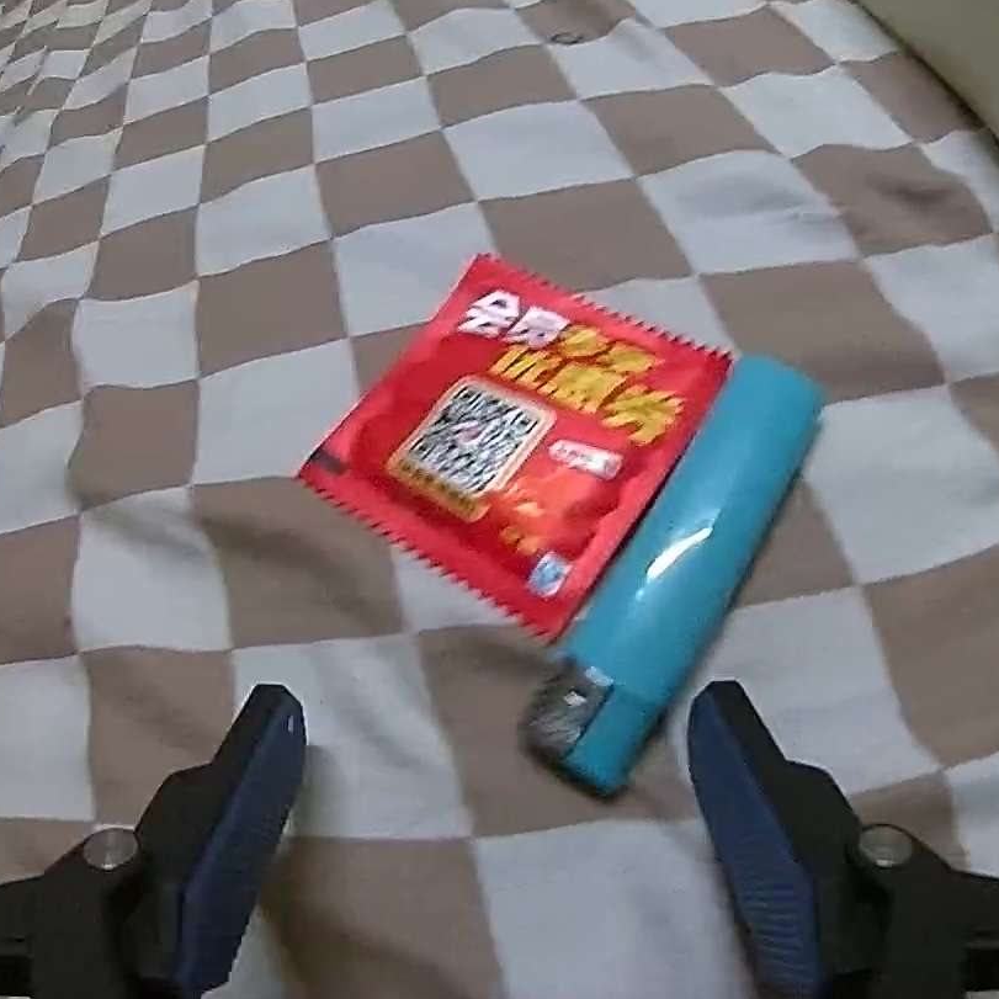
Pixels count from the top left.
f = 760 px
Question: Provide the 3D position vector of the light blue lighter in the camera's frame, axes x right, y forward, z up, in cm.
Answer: 2.9, 11.7, -1.3

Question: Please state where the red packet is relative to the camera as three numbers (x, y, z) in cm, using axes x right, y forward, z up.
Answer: 0.5, 14.0, 1.0

